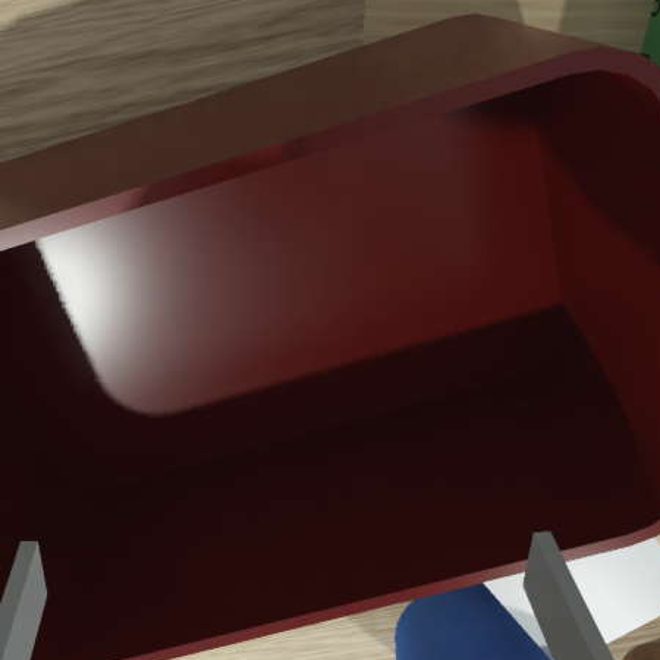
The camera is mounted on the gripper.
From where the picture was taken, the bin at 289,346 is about 28.0 cm away.
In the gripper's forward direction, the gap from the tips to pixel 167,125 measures 10.8 cm.
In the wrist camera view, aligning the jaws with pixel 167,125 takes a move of 2.8 cm left and 5.6 cm up.
